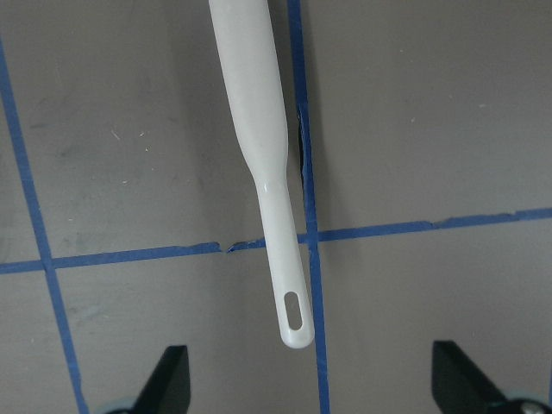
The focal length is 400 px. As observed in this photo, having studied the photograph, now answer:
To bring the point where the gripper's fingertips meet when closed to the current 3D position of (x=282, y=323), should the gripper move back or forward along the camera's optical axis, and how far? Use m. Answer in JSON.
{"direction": "forward", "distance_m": 0.124}

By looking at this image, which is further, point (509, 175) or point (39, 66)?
point (509, 175)

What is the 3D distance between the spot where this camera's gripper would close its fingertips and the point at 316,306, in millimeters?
220

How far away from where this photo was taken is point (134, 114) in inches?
12.98

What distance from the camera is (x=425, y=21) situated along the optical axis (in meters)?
0.32

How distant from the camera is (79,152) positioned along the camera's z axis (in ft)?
1.10

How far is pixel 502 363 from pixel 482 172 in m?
0.20

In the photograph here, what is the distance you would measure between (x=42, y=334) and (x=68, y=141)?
0.600 ft

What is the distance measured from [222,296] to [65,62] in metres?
0.24

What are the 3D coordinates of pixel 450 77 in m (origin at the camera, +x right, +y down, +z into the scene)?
(0.144, -0.109, 0.332)

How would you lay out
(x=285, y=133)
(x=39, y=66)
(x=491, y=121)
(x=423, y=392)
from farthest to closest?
1. (x=423, y=392)
2. (x=491, y=121)
3. (x=39, y=66)
4. (x=285, y=133)

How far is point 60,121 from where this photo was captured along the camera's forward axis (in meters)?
0.33

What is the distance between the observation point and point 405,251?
1.204ft

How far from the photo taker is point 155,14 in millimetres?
312

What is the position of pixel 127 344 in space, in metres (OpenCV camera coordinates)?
(-0.142, 0.129, 0.378)

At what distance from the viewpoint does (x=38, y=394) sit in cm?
38.7

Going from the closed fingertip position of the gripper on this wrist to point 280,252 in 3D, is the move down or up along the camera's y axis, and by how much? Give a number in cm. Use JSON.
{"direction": "up", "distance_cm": 2.6}

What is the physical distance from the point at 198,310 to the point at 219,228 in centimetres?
8.2

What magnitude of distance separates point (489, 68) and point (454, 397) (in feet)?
0.97

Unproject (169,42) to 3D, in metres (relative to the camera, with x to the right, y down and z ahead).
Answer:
(-0.086, -0.132, 0.317)

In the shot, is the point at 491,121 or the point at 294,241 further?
the point at 491,121

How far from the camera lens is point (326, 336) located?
38.4cm

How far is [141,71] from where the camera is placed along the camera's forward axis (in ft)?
1.06

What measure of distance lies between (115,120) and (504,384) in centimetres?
44.9

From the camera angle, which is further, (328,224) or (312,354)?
(312,354)

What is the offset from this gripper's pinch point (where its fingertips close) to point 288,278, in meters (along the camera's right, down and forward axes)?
(-0.004, -0.008, 0.125)

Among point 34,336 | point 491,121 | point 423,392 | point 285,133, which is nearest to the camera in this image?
point 285,133
